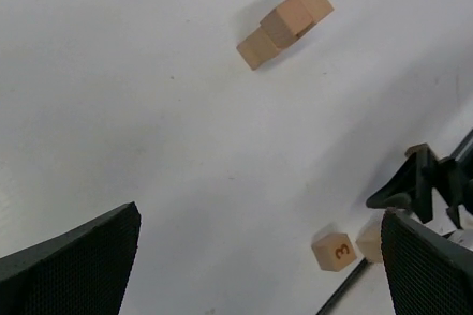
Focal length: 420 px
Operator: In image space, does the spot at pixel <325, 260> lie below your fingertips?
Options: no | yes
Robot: yes
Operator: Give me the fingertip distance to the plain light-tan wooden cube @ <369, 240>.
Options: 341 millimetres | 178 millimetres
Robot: 341 millimetres
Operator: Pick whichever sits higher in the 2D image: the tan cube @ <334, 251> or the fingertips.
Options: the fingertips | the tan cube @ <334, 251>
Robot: the fingertips
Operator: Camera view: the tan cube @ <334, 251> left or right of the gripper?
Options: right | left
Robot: right
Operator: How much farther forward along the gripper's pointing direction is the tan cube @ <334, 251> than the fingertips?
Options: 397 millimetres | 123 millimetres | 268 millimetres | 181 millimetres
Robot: 123 millimetres
